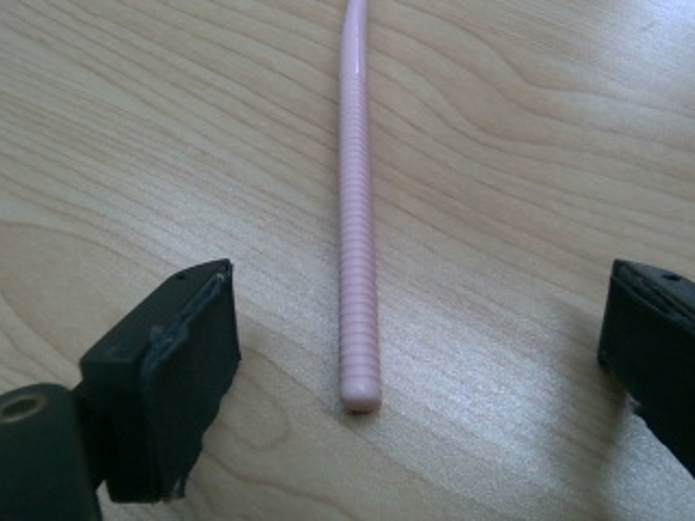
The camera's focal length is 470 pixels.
Is it the case that the ribbed pink toothbrush handle @ (355, 237) is closer to the camera than pixel (633, 328)? Yes or no?
Answer:
no
Based on this photo, what's the distance between the ribbed pink toothbrush handle @ (355, 237) and pixel (294, 242) (cm)? Digits only.
Answer:
1.7
Camera-to-pixel (415, 200) range (cm)? Digits only.
Answer:
12.3
From where the camera stands, is pixel (398, 354) or pixel (665, 311) closer?
Answer:
pixel (665, 311)
Given 22 cm, is pixel (294, 242) nearer the camera than that? Yes or no?
Answer:
yes
